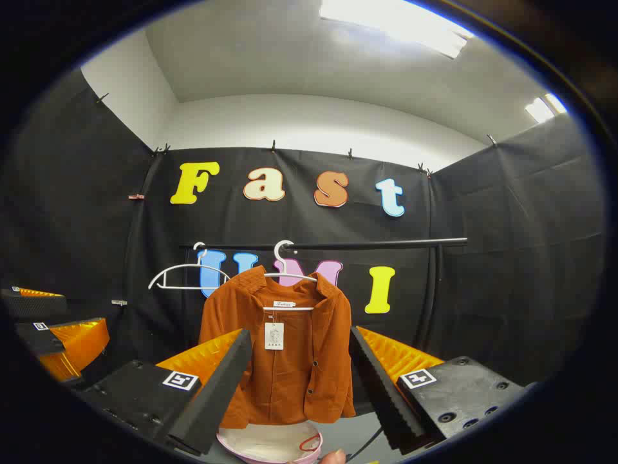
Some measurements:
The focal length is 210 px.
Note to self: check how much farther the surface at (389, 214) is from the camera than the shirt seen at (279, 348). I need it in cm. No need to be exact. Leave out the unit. 68
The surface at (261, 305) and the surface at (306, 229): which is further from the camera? surface at (306, 229)
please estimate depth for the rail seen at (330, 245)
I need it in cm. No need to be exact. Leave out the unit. 45
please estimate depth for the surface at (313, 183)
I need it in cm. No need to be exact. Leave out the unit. 114
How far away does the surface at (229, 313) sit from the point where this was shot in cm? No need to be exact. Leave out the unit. 41
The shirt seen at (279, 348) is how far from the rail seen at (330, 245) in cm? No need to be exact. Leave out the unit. 34
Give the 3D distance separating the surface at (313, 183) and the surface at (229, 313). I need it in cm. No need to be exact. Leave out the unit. 92
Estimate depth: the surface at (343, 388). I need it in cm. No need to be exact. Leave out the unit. 42
